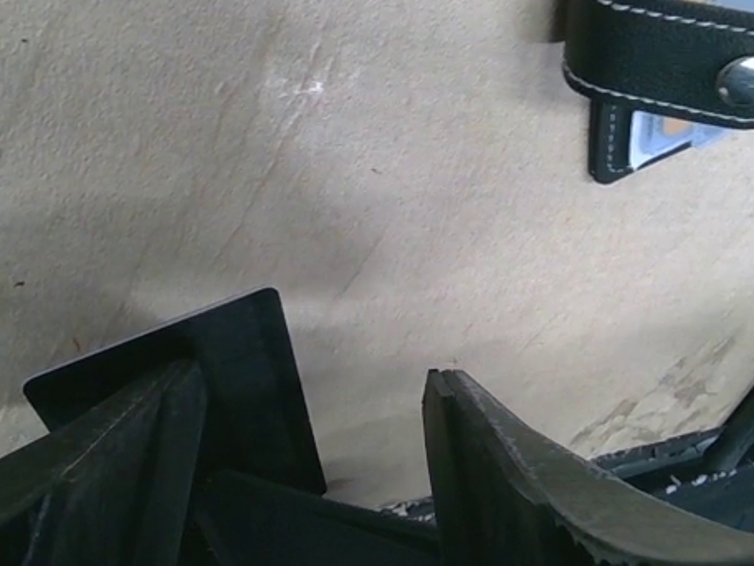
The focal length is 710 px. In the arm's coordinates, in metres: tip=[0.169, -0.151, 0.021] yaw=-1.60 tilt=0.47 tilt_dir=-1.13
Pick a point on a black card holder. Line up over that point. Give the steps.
Black card holder: at (701, 63)
Going straight down, the gripper lands at: (286, 334)
Gap right in the image ~ 0.066 m
Gap up in the image ~ 0.064 m
Image right, in the arm's axes = (cos(yaw), sin(yaw)) = (cos(-1.60), sin(-1.60)) = (-0.029, -1.000)
Image up, in the arm's axes = (-sin(yaw), cos(yaw)) = (1.000, -0.029)
Move = gap right * image right + gap up * image up = 0.066 * (-0.029, -1.000) + 0.064 * (1.000, -0.029) = (0.062, -0.068) m
New position = tip + move = (0.169, -0.151) + (0.062, -0.068) = (0.231, -0.219) m
Length of the move = sqrt(0.062**2 + (-0.068)**2) = 0.092 m
Lined up before the move (within 0.02 m)? 0.092 >= 0.02, so no
